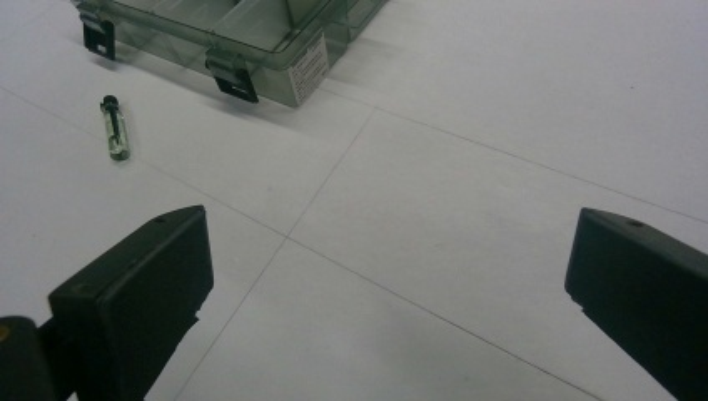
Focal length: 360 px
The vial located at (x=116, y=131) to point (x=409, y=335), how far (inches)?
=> approximately 7.9 in
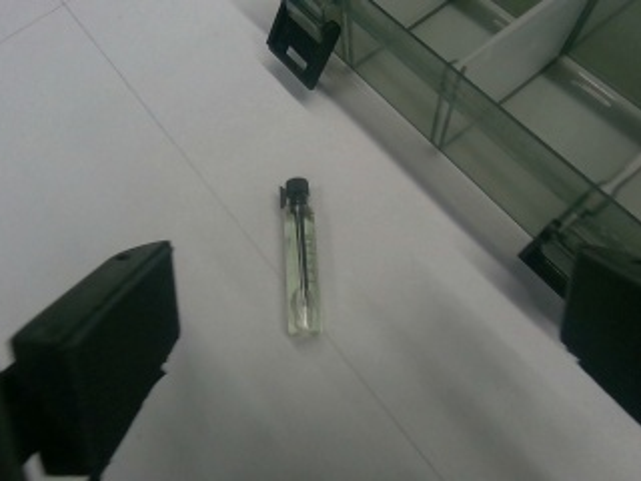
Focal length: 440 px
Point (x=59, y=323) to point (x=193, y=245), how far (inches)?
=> approximately 3.5 in
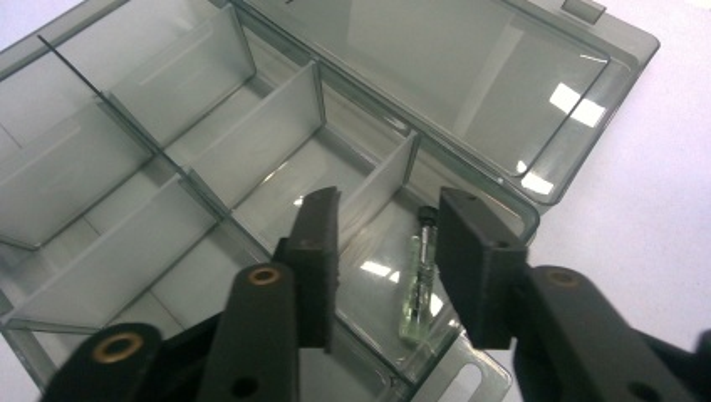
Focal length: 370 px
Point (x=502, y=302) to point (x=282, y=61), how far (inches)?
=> approximately 6.5 in
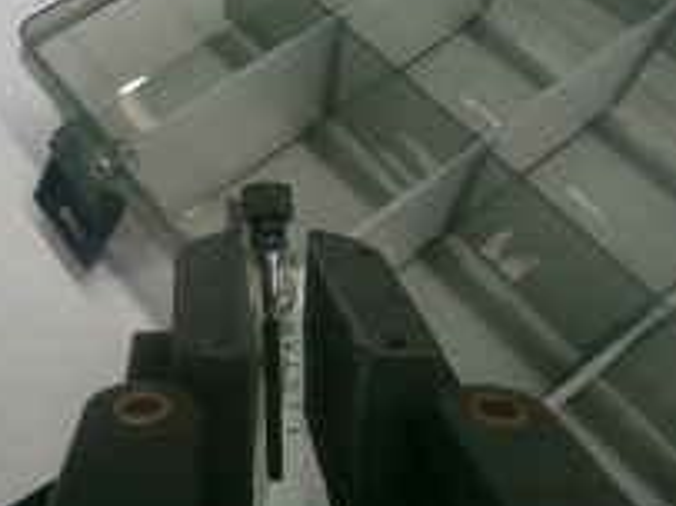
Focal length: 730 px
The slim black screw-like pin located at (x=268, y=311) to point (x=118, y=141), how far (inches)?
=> approximately 3.4 in
